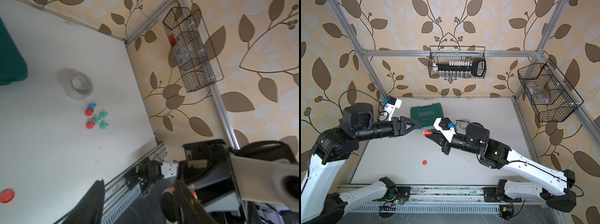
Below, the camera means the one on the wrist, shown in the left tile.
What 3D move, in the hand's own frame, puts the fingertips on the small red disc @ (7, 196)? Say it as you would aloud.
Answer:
thirty-three centimetres left, twenty-two centimetres down and thirteen centimetres forward
